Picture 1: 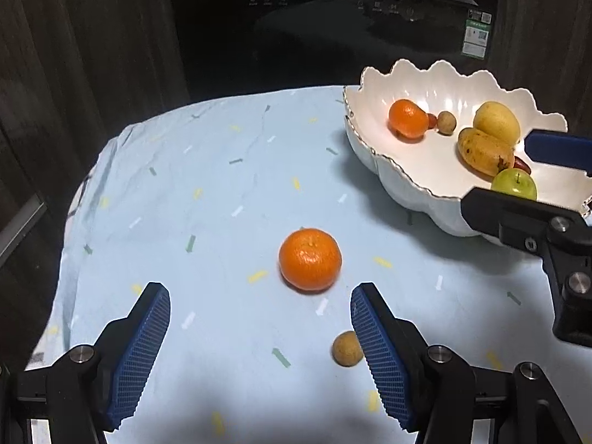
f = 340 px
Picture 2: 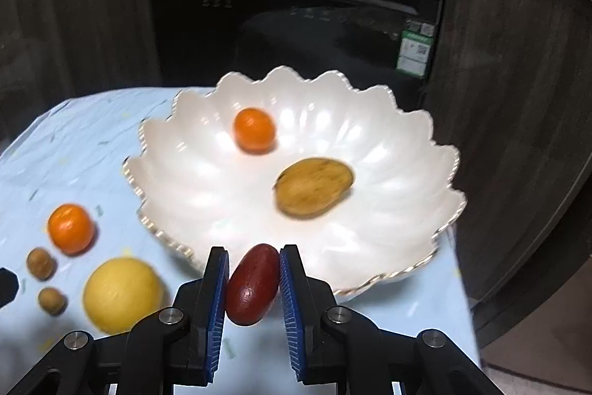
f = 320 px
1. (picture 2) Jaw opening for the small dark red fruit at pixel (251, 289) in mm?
Around 18 mm
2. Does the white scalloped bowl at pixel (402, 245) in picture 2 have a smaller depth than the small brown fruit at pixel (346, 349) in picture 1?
No
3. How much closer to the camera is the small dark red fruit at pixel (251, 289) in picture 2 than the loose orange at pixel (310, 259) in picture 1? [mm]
119 mm
